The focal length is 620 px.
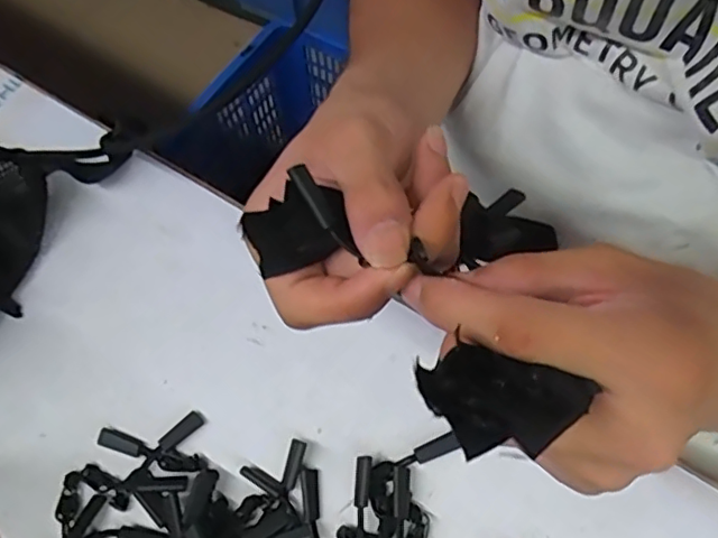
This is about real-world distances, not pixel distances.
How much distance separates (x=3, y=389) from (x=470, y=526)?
259 mm

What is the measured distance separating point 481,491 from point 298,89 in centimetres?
106.2

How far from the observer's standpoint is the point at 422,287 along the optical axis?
20.0 centimetres

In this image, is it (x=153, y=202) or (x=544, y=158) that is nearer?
(x=544, y=158)

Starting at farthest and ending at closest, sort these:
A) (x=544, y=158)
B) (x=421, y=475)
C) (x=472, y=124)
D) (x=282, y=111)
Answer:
(x=282, y=111)
(x=472, y=124)
(x=544, y=158)
(x=421, y=475)

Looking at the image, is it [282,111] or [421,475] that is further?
[282,111]

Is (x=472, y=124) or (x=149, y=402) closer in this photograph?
(x=149, y=402)

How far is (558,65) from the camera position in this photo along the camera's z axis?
0.341 meters

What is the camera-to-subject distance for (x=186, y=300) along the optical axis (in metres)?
0.362

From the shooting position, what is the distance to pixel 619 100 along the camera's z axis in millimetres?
324

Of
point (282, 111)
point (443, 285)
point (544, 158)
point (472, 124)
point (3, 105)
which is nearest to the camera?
point (443, 285)

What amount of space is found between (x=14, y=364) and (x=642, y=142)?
358 millimetres

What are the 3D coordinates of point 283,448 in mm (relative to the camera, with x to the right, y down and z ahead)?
(-39, 93, 321)

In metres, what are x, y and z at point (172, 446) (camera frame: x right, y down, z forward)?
(-0.097, 0.092, 0.321)

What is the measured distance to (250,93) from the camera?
115.0cm

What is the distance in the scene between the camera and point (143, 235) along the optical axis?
0.379 meters

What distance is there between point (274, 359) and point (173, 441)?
0.067m

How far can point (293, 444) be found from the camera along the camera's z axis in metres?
0.315

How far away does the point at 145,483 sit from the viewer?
1.018 feet

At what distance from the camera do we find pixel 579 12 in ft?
0.962

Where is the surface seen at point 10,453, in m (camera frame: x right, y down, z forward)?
(-0.185, 0.098, 0.327)

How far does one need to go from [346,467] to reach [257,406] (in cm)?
5.7

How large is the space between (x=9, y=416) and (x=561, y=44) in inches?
14.09
